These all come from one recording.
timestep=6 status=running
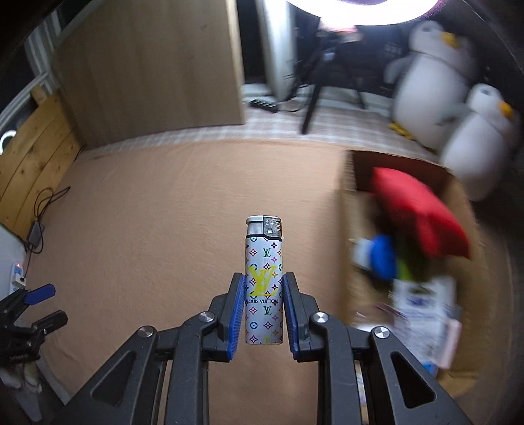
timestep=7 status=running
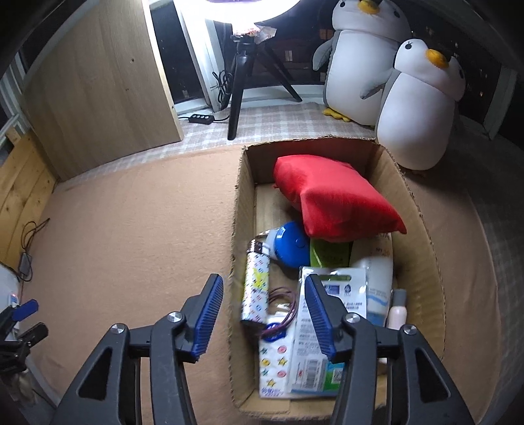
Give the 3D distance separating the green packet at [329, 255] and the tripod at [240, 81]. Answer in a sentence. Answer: In the real scene, the green packet at [329, 255] and the tripod at [240, 81] are separated by 306 mm, point to point.
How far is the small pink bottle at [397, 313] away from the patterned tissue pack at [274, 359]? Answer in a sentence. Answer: The distance separating the small pink bottle at [397, 313] and the patterned tissue pack at [274, 359] is roughly 114 mm.
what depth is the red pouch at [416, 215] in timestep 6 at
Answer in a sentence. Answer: Seen from the camera, the red pouch at [416, 215] in timestep 6 lies at a depth of 129 mm.
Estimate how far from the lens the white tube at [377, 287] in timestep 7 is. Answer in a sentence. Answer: The distance from the camera to the white tube at [377, 287] in timestep 7 is 144 mm.
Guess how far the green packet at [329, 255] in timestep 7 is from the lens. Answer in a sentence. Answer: Measured from the camera, the green packet at [329, 255] in timestep 7 is 176 mm away.
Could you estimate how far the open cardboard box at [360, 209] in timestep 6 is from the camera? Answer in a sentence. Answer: The distance between the camera and the open cardboard box at [360, 209] in timestep 6 comes out to 224 mm.
